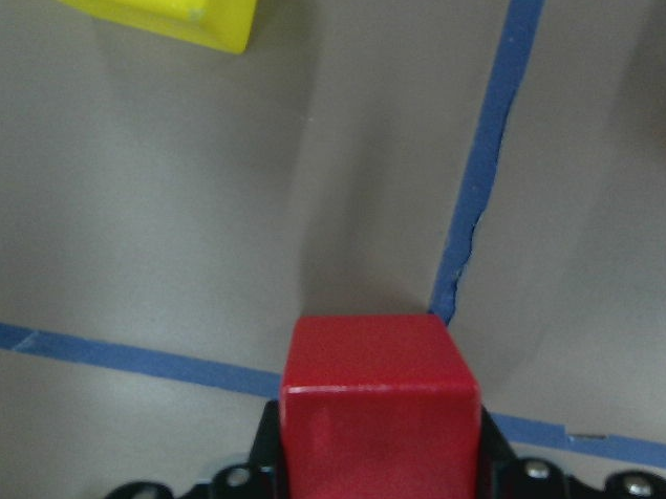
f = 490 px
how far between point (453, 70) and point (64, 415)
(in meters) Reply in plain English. The actual distance between point (453, 70) and point (64, 415) is close to 0.178m.
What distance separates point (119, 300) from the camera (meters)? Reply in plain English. The camera is separated from point (119, 300) by 0.166m.
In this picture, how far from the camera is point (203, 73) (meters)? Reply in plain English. Measured from the camera, point (203, 73) is 0.148m away.
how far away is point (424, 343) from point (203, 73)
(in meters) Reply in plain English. In the real scene, point (203, 73) and point (424, 343) are separated by 0.104m, point to point.
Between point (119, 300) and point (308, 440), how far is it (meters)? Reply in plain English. The straight-line distance between point (308, 440) and point (119, 300) is 0.087m.
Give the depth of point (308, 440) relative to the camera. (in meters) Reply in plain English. Along the camera's viewing axis, point (308, 440) is 0.119m out.
